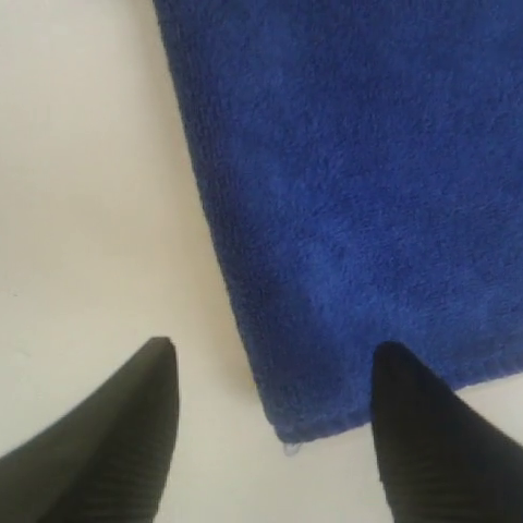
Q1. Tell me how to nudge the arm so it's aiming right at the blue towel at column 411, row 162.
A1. Right 3.9 centimeters and up 3.9 centimeters

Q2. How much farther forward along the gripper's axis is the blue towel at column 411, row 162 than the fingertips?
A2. 4.8 centimeters

